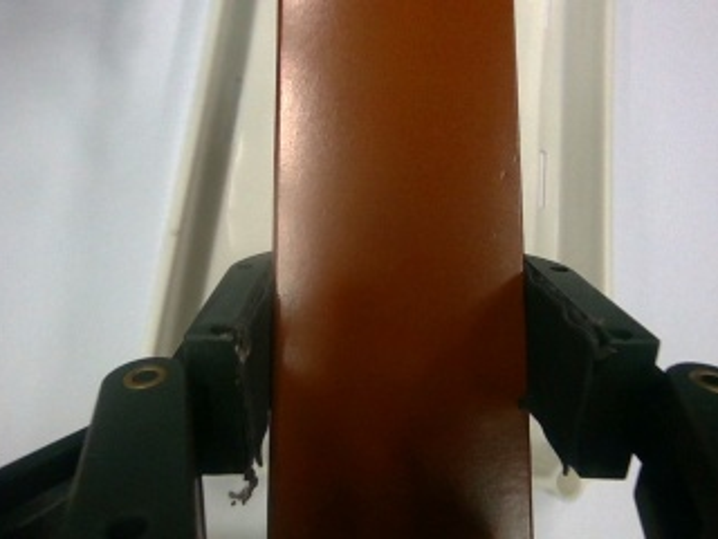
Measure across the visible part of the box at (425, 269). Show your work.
Actual size ≈ 4.2 cm
Endpoints: (277, 269), (521, 269)
Size in pixels = 521 - 277 = 244 px
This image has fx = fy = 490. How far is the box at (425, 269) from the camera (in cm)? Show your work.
Depth = focal length * actual size / size in pixels = 490 * 4.2 / 244 = 8.4 cm
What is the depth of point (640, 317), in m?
0.28
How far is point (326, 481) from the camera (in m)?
0.08
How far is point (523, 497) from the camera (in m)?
0.08
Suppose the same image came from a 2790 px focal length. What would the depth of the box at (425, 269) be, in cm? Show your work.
Depth = focal length * actual size / size in pixels = 2790 * 4.2 / 244 = 48.0 cm
